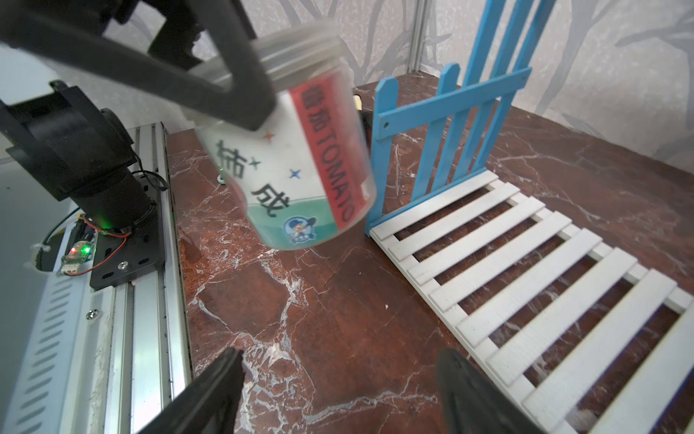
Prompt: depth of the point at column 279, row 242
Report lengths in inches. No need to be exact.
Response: 5

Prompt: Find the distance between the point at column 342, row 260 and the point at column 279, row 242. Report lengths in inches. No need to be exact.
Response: 6

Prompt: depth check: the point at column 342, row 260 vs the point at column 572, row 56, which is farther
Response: point at column 572, row 56

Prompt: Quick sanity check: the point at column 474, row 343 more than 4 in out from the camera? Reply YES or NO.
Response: YES.

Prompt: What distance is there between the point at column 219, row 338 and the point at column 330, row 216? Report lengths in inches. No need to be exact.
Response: 7

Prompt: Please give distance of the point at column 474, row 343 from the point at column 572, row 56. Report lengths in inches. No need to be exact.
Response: 23

